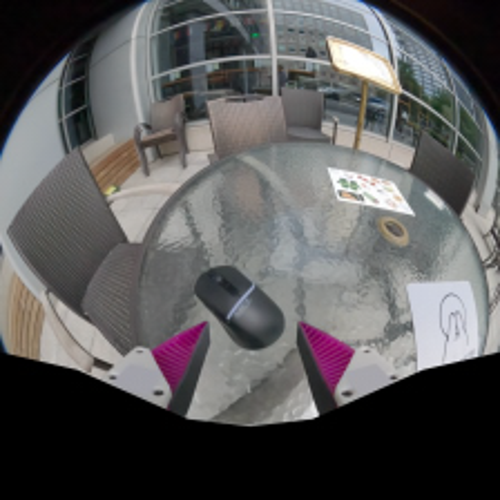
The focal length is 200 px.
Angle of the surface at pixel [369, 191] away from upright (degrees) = 89
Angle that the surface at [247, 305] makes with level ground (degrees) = 26
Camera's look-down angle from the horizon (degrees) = 50
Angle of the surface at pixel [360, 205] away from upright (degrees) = 90
